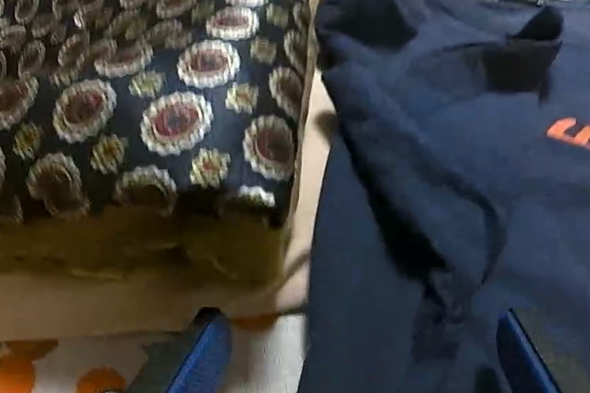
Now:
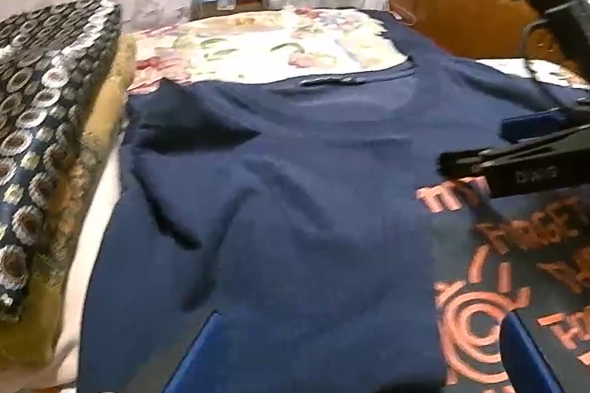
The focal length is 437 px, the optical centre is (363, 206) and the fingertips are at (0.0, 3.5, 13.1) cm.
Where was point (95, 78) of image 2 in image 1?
out of view
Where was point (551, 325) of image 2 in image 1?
out of view
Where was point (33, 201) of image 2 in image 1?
[291, 64]
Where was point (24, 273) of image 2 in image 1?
[290, 157]
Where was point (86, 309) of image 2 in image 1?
[318, 215]
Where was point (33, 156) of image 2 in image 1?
[279, 10]
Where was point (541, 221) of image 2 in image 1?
out of view
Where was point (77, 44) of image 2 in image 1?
out of view
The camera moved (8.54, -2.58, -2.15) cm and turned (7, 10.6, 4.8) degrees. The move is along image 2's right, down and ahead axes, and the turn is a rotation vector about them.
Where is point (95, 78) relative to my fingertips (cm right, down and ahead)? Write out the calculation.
In image 1: out of view, so can't triangulate
Estimated depth ≈ 22.3 cm
Right of the camera ≈ -16.4 cm
Down from the camera ≈ -7.9 cm
Offset = (right, down, depth) − fingertips = (-16.4, -7.9, 22.3) − (0.0, 3.5, 13.1) = (-16.4, -11.4, 9.2) cm
Between the fingers? no
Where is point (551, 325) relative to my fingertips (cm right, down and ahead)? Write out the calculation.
In image 1: out of view, so can't triangulate
Estimated depth ≈ 19.6 cm
Right of the camera ≈ 9.3 cm
Down from the camera ≈ 5.9 cm
Offset = (right, down, depth) − fingertips = (9.3, 5.9, 19.6) − (0.0, 3.5, 13.1) = (9.3, 2.4, 6.5) cm
Between the fingers? no
